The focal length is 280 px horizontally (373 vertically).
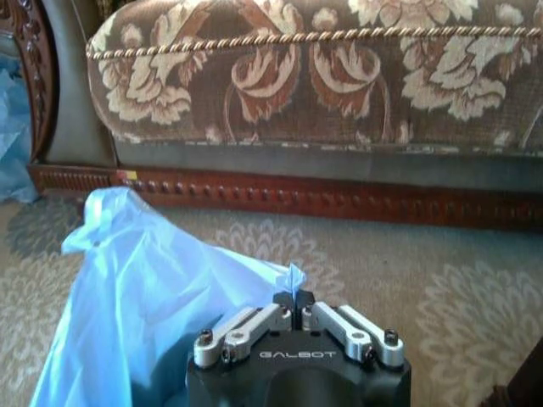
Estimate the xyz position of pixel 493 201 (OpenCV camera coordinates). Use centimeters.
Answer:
(54.3, -1.3, 67.8)

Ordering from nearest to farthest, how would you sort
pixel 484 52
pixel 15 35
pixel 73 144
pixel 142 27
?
pixel 484 52
pixel 142 27
pixel 15 35
pixel 73 144

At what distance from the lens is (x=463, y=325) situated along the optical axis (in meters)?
0.62

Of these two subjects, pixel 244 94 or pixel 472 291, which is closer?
pixel 244 94

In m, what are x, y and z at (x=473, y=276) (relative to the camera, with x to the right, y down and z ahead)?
(0.518, 0.133, 0.711)

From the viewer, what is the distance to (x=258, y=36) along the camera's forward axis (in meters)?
0.52

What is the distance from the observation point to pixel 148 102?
22.56 inches

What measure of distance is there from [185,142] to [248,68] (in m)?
0.20

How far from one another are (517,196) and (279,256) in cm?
59.9

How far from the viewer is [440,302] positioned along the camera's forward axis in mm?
665

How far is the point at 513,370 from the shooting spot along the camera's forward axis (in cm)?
55.5

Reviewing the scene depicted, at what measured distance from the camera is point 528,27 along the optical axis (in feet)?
1.58

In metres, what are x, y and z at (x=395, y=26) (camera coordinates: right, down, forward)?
(0.221, -0.248, 0.498)

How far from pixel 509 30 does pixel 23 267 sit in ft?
3.85

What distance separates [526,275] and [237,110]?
0.79m

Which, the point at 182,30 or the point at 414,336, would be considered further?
the point at 414,336

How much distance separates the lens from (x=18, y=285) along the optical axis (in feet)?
2.29

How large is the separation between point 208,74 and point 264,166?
22.7 cm

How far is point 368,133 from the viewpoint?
1.799ft

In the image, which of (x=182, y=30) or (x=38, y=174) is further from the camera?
(x=38, y=174)

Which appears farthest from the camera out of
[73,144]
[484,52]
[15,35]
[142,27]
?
[73,144]

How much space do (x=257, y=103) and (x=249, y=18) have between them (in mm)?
118

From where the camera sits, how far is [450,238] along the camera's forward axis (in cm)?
79.7
